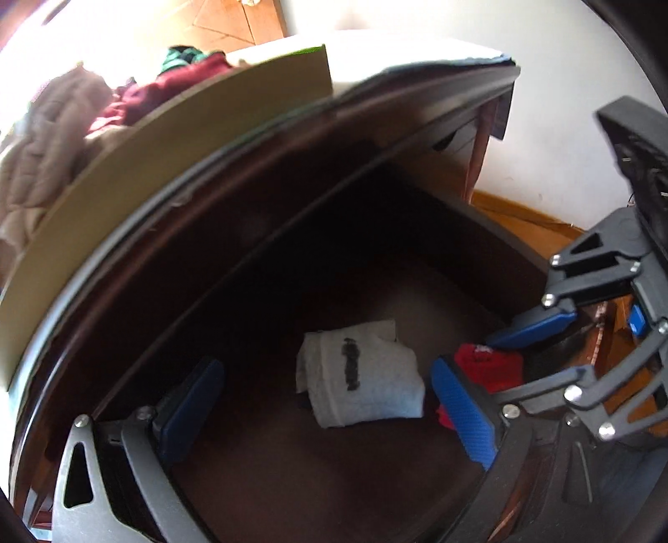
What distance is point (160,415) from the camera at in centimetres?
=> 6.7 centimeters
